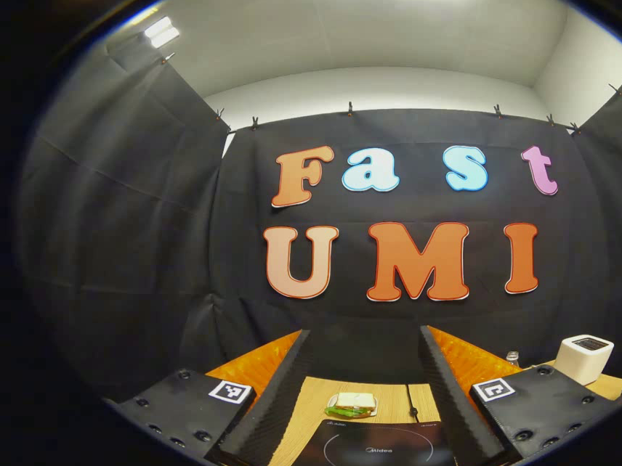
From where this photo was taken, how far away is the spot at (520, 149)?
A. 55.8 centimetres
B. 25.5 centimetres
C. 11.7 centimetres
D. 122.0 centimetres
A.

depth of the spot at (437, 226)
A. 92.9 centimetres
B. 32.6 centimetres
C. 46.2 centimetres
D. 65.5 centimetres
D.

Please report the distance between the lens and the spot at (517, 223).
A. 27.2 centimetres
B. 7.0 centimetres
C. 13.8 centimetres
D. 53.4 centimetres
D.

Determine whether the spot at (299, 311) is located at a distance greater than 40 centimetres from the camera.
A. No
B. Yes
B.

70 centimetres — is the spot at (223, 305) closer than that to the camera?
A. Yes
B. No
B.

